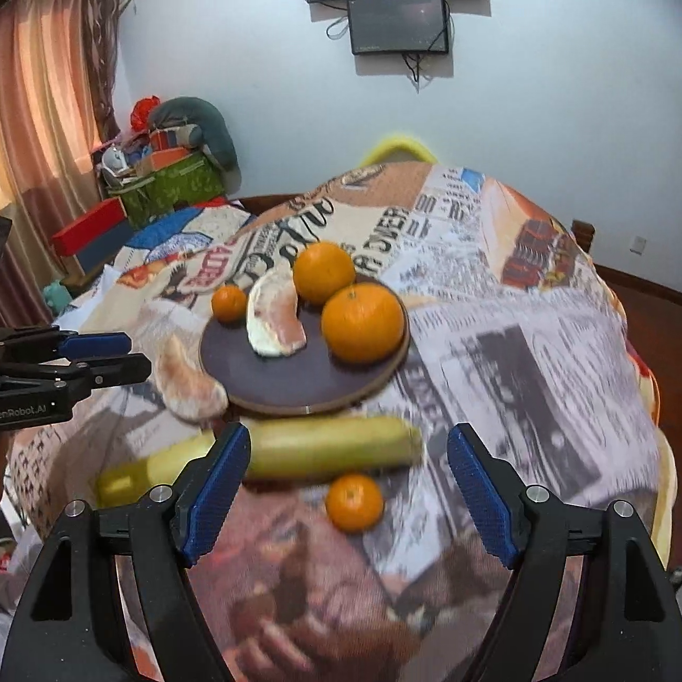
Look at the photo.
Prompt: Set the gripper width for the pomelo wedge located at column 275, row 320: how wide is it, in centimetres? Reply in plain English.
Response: The real-world width of the pomelo wedge located at column 275, row 320 is close to 5.2 centimetres.

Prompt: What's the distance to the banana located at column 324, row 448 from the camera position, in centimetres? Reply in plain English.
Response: Measured from the camera, the banana located at column 324, row 448 is 18.3 centimetres away.

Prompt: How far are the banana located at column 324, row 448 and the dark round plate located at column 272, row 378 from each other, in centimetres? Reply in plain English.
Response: In the real scene, the banana located at column 324, row 448 and the dark round plate located at column 272, row 378 are separated by 10.6 centimetres, point to point.

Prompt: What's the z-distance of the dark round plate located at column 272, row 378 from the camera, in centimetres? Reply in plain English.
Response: The dark round plate located at column 272, row 378 is at a depth of 27.0 centimetres.

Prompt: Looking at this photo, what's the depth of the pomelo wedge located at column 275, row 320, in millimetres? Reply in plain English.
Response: From the viewpoint of this photo, the pomelo wedge located at column 275, row 320 is 299 millimetres away.

